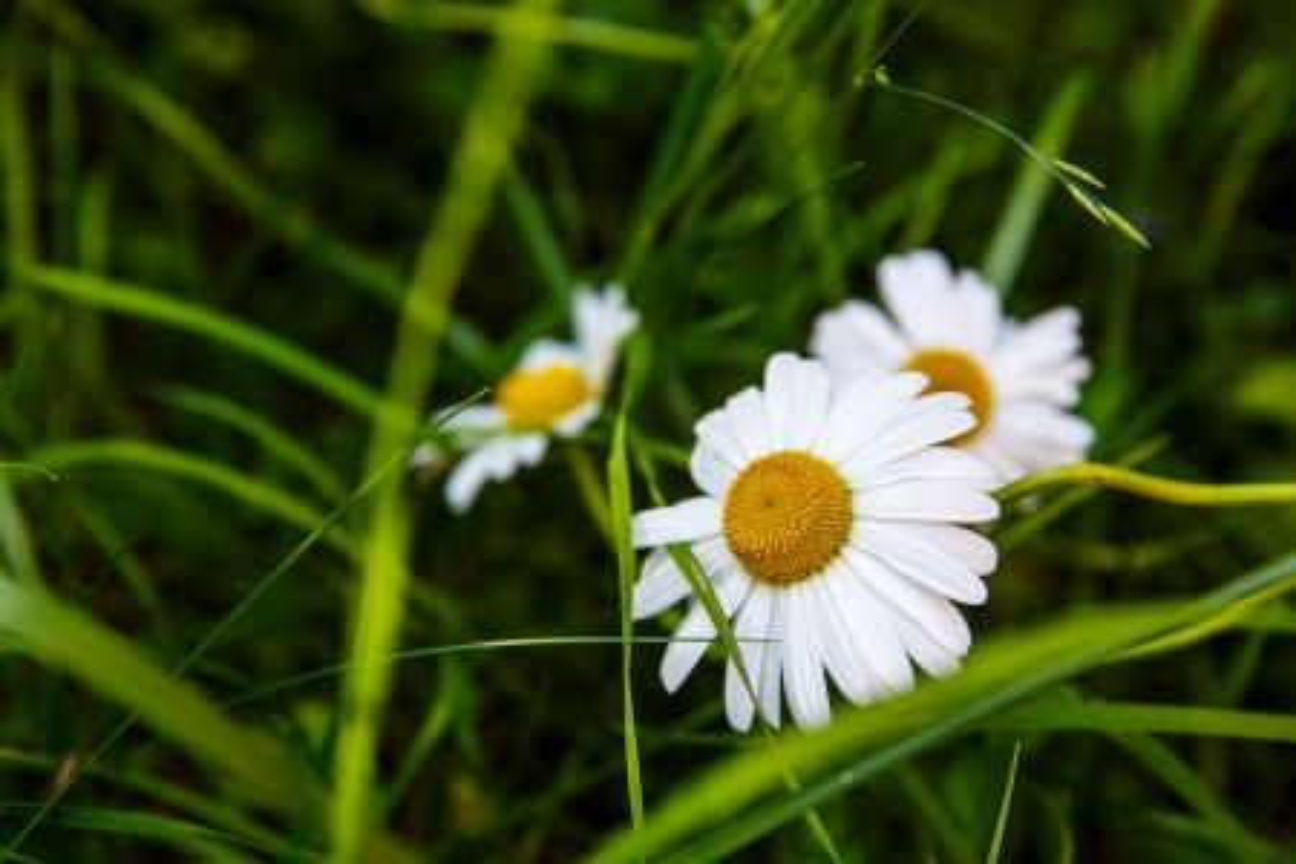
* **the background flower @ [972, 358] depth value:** 282 mm
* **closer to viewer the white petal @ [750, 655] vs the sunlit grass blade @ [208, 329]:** the white petal
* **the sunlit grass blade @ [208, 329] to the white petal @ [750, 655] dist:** 124 mm
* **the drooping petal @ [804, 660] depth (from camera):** 220 mm
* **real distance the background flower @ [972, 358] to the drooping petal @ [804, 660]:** 77 mm
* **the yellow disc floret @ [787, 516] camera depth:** 227 mm
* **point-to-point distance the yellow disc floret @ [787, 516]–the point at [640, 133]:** 188 mm
